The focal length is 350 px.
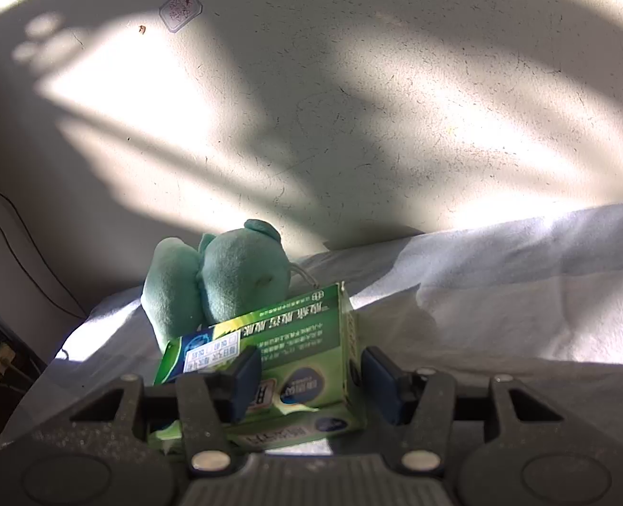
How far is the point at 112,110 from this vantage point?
0.26 m

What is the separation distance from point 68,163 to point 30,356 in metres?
0.41

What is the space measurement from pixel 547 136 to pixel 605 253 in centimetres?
7.5

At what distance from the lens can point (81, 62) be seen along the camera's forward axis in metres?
0.23

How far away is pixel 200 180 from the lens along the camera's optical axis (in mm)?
287

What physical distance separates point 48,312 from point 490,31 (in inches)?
29.37

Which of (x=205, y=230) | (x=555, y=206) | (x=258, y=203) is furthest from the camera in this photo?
(x=205, y=230)

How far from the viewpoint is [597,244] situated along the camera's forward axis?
146 mm

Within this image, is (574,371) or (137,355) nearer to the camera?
(574,371)

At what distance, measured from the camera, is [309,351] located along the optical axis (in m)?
0.13

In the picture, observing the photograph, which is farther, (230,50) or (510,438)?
(230,50)

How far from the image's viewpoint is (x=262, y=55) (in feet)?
0.65

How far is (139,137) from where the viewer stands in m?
0.28

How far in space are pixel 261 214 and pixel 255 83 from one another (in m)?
0.11

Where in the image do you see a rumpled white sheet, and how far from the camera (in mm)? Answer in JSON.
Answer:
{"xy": [545, 303], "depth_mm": 139}

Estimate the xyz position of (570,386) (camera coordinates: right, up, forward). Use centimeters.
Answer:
(9.9, -4.9, 10.1)

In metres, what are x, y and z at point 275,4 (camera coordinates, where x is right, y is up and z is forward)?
(-0.022, 0.148, 0.172)

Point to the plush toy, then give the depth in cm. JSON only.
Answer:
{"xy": [221, 279], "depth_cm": 21.4}

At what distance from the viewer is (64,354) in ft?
1.29
